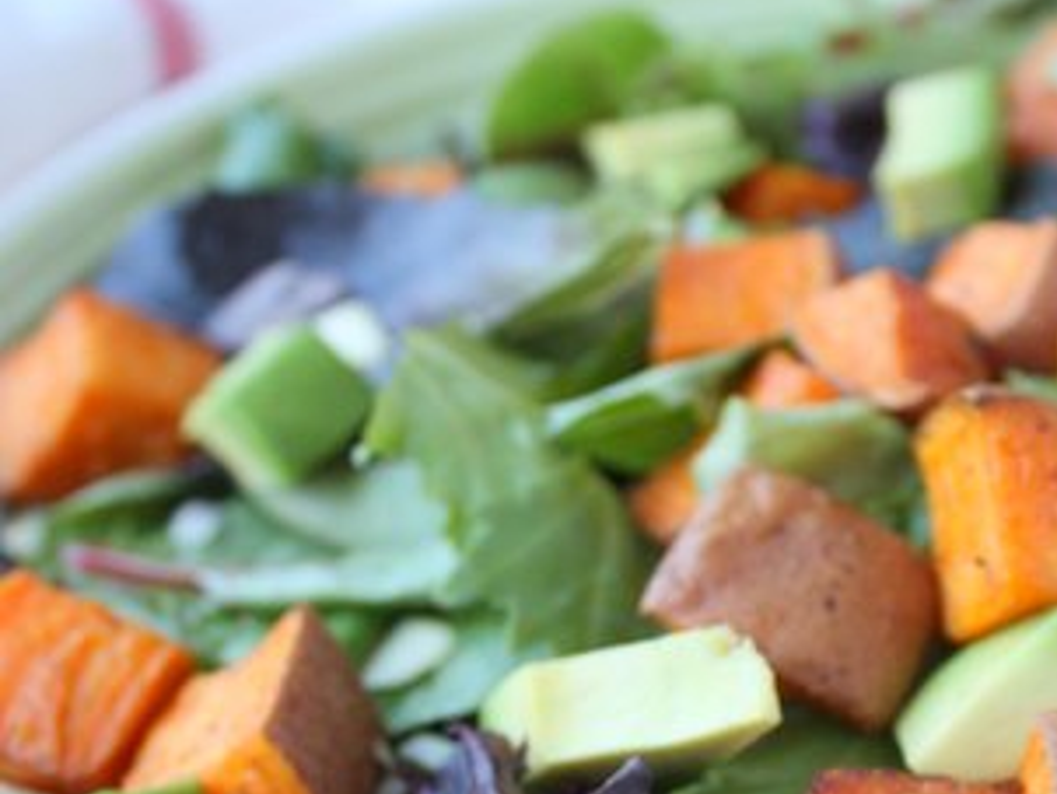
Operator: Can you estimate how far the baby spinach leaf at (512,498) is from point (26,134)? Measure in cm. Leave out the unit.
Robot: 14.3
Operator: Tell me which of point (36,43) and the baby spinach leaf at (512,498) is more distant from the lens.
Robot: point (36,43)
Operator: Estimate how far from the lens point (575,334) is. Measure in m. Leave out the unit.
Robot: 0.386
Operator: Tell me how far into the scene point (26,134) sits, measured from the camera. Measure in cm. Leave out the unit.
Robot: 46.2
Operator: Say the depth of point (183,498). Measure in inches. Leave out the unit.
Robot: 15.3
